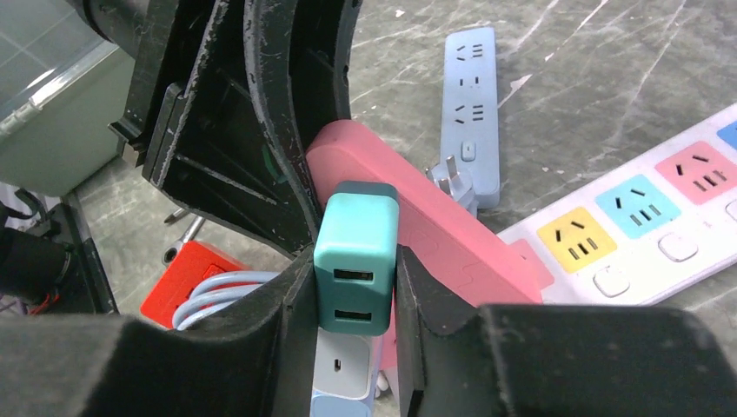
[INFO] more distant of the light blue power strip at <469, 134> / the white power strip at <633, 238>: light blue power strip
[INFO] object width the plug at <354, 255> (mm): 26
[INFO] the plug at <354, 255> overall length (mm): 55
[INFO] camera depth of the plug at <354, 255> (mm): 117
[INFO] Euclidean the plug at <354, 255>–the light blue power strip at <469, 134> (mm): 209
